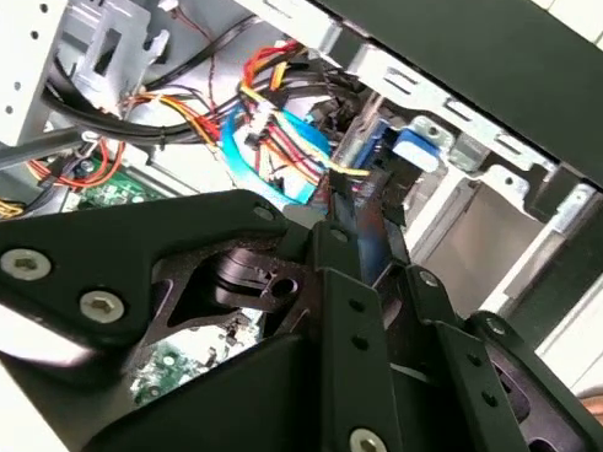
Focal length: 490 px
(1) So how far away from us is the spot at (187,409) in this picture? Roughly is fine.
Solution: 0.07 m
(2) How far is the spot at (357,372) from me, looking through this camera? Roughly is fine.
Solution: 0.07 m
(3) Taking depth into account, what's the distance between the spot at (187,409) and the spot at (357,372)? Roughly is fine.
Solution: 0.03 m
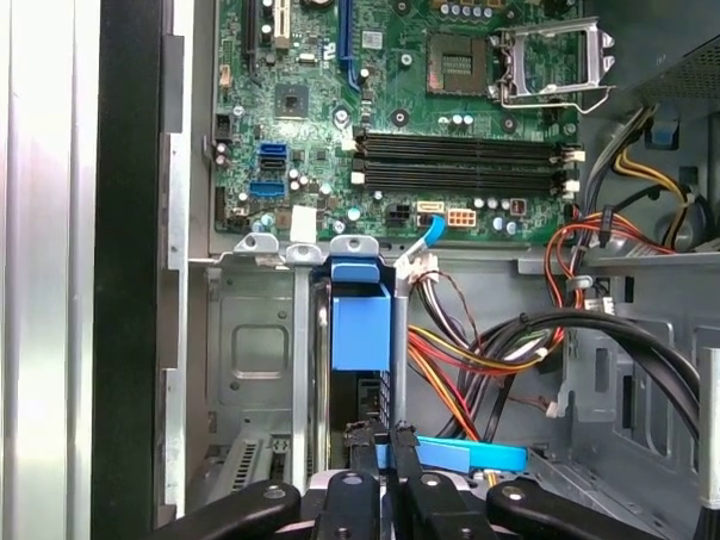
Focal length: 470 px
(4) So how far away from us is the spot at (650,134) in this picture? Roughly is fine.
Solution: 0.35 m
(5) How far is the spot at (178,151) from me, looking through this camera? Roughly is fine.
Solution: 0.15 m
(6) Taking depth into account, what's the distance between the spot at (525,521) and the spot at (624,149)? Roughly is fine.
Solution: 0.29 m
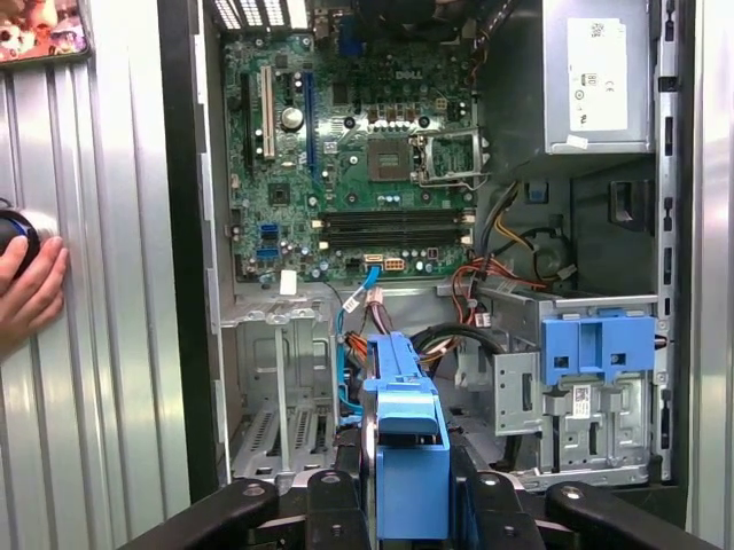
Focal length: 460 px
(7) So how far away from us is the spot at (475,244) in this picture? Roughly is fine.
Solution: 0.47 m
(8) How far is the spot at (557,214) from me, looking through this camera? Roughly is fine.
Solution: 0.48 m
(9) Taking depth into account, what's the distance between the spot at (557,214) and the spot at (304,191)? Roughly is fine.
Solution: 0.27 m
